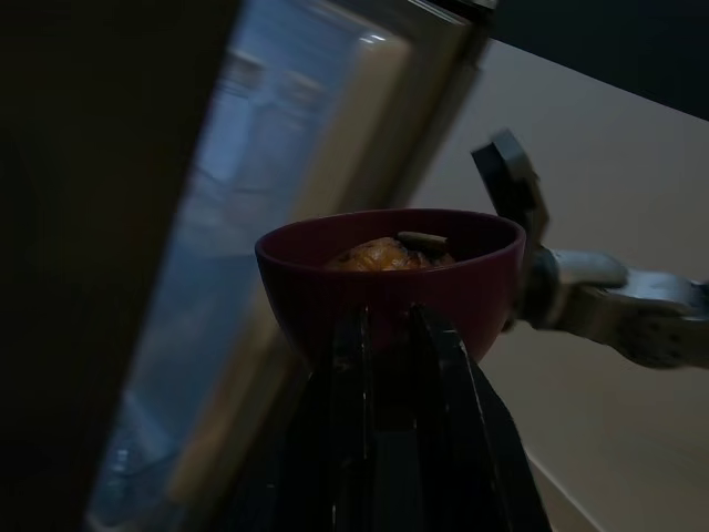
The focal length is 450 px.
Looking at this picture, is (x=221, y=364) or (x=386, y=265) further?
(x=221, y=364)

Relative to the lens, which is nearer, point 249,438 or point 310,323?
point 310,323

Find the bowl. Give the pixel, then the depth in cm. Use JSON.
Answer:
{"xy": [388, 278], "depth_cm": 11.0}

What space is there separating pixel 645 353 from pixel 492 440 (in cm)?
29.4

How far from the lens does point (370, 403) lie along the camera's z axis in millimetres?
73

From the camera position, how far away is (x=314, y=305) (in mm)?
122

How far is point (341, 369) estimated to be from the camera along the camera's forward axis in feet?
0.263

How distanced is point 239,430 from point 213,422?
0.096 feet

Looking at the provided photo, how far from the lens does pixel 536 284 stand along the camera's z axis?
0.975 feet

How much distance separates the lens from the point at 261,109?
1.042ft

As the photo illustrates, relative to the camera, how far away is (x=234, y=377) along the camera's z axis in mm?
401

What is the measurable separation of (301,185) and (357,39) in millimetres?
106

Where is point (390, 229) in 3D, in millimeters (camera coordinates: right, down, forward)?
(16, -17, 201)

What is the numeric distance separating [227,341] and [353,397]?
335 mm

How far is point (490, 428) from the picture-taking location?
69 mm

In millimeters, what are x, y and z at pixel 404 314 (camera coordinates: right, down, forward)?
(13, 12, 112)

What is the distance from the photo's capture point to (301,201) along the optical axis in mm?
334

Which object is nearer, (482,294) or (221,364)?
(482,294)
